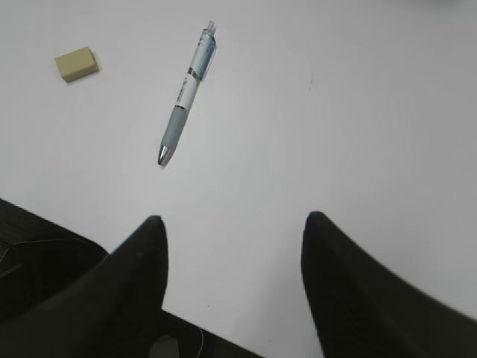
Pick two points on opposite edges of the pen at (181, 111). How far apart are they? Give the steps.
Real size ≈ 14.6 cm
Edge pixels: (161, 165), (215, 24)
Size in the image = √((215 - 161)² + (165 - 24)²) = 151 px
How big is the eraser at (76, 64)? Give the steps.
Real size ≈ 3.2 cm
Edge pixels: (60, 71), (94, 57)
Size in the image = √((94 - 60)² + (71 - 57)²) = 37 px
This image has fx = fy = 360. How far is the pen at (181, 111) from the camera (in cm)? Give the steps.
Depth = focal length · real size / size in the image = 360 · 14.6 / 151 = 34.8 cm
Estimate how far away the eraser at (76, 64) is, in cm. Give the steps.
Depth = focal length · real size / size in the image = 360 · 3.2 / 37 = 31.1 cm
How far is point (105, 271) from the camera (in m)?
0.085
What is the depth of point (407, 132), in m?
0.327
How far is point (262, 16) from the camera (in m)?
0.357
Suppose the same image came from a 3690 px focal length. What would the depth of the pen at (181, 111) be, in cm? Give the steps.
Depth = focal length · real size / size in the image = 3690 · 14.6 / 151 = 356.8 cm
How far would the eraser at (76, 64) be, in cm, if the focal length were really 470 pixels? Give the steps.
Depth = focal length · real size / size in the image = 470 · 3.2 / 37 = 40.6 cm
